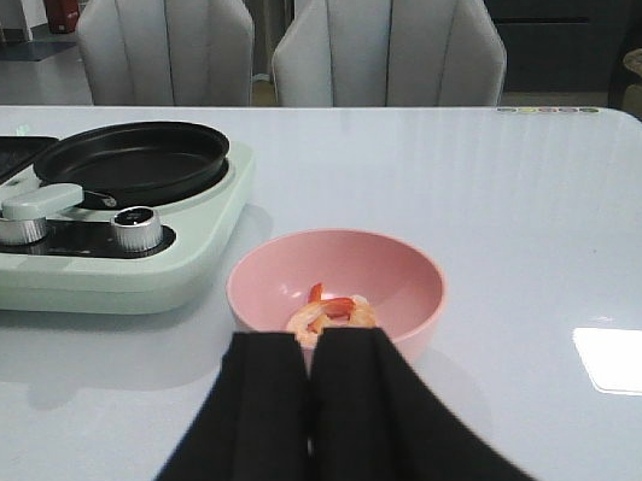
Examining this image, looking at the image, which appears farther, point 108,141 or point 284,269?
point 108,141

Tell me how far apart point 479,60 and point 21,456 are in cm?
107.4

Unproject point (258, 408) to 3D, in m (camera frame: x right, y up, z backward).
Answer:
(-0.009, -0.025, -0.091)

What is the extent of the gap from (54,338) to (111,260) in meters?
0.077

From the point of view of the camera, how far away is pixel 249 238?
1.734 feet

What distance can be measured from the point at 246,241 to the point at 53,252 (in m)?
0.172

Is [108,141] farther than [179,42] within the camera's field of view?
No

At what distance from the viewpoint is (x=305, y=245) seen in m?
0.412

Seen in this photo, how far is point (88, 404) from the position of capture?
354mm

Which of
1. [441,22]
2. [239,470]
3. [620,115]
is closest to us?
[239,470]

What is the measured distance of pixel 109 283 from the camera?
37.6 cm

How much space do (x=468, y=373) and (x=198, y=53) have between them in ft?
5.012

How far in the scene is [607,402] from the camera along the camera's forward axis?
1.169ft

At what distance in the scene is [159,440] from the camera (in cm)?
33.1

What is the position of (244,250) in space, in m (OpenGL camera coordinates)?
(-0.066, -0.008, -0.508)

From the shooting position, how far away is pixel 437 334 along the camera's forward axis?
0.411m

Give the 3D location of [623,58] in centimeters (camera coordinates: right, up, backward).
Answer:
(78.5, 47.5, -157.5)

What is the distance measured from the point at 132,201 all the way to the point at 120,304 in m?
0.094

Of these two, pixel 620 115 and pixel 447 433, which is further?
pixel 620 115

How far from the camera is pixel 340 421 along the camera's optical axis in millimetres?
90

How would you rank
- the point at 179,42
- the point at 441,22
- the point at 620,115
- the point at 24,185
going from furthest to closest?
1. the point at 179,42
2. the point at 441,22
3. the point at 620,115
4. the point at 24,185

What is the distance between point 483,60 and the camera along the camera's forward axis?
3.807 ft

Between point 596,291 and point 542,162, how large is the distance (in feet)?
0.860
